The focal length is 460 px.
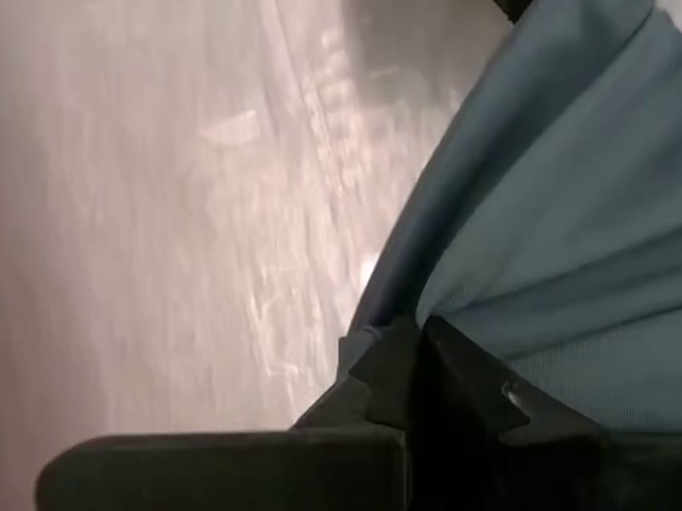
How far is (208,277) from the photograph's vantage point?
0.204 m

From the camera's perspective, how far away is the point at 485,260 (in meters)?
0.109

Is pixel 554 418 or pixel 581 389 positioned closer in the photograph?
pixel 554 418

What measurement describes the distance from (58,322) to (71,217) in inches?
2.02

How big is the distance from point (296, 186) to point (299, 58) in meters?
0.052

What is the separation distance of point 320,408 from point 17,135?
0.802 ft

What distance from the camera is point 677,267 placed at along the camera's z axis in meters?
0.110

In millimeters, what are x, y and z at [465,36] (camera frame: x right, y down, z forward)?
(46, -81, 167)

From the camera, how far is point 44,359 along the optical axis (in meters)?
0.234

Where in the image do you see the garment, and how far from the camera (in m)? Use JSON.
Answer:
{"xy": [488, 307], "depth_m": 0.111}

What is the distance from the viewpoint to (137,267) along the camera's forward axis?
21.6cm

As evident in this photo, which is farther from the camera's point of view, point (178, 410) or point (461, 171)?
point (178, 410)

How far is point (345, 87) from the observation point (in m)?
0.182

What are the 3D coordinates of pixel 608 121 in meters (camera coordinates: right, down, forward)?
(0.067, -0.034, 0.110)

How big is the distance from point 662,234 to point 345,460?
111 millimetres

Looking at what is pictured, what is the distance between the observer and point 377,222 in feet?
0.588

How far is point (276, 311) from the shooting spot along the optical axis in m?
0.194
